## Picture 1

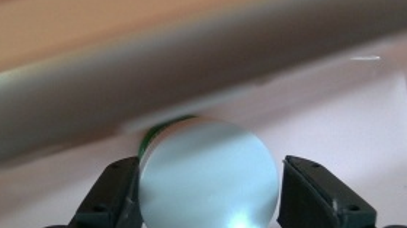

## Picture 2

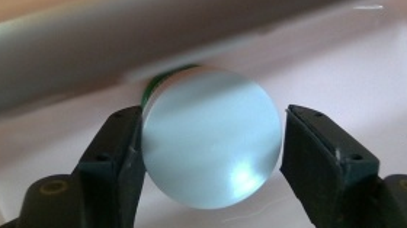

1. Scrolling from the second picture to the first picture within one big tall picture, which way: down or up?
up
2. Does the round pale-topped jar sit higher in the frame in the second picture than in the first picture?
yes
